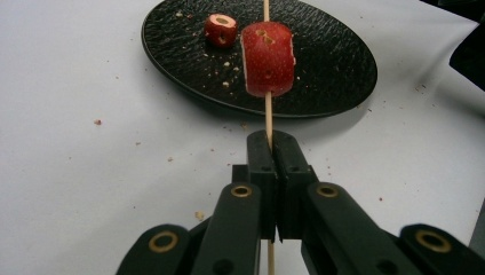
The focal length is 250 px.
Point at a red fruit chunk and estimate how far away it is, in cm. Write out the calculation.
Pixel: (268, 59)
Endpoints: (265, 22), (271, 92)
Size in pixels = √((271 − 265)² + (92 − 22)²) = 70 px
Actual size ≈ 2.3 cm
Distance from the camera = focal length × actual size ÷ size in pixels = 250 × 2.3 ÷ 70 = 8.2 cm
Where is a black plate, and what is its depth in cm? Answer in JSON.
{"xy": [335, 69], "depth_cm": 22.5}
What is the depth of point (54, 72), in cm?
18.6
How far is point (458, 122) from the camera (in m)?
0.22
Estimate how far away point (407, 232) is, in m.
0.06
